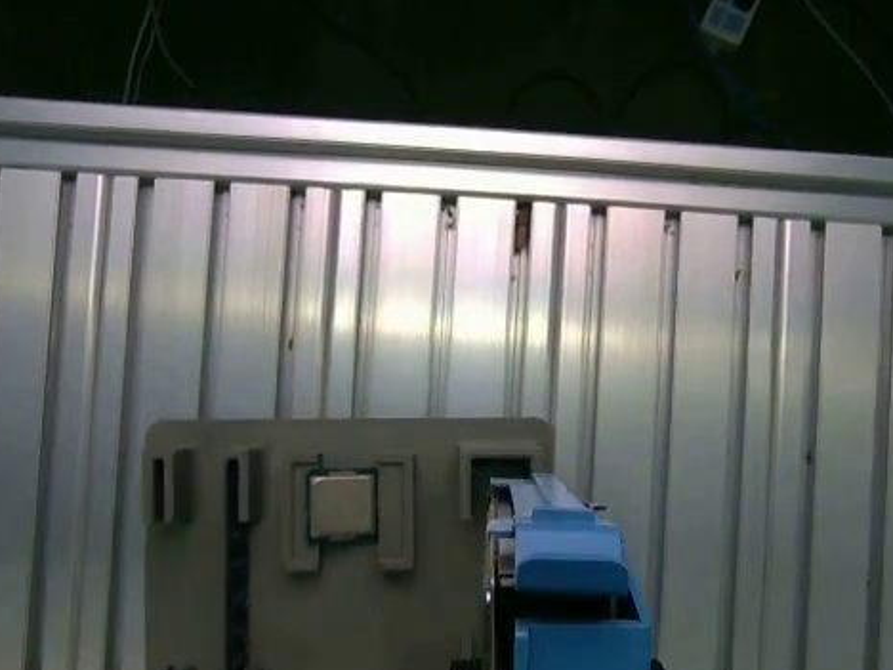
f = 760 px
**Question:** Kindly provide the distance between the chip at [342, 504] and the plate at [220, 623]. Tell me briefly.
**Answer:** It comes to 8.7 cm.

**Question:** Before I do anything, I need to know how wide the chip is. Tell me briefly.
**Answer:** I'd say 3.2 cm.

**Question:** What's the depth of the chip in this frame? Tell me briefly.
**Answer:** The depth is 37.7 cm.

